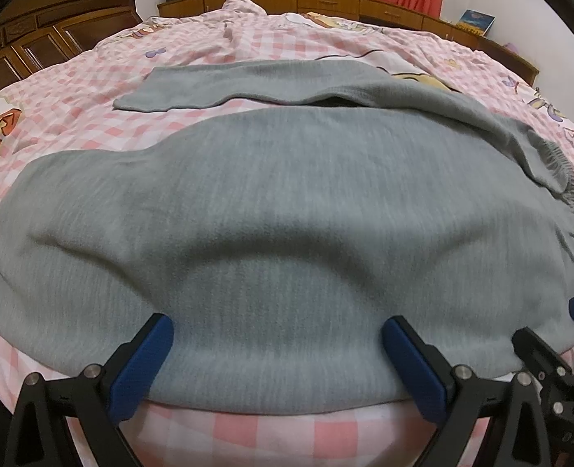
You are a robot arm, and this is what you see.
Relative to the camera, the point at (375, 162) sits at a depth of 11.9 cm.
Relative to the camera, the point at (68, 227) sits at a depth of 9.5 cm.
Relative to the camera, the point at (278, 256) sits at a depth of 9.4 cm.
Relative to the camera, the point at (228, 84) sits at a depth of 24.4 cm.
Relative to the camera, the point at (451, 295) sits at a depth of 9.5 cm.
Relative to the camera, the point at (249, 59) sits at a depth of 30.2 cm.
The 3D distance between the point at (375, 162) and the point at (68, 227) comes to 16.3 cm.
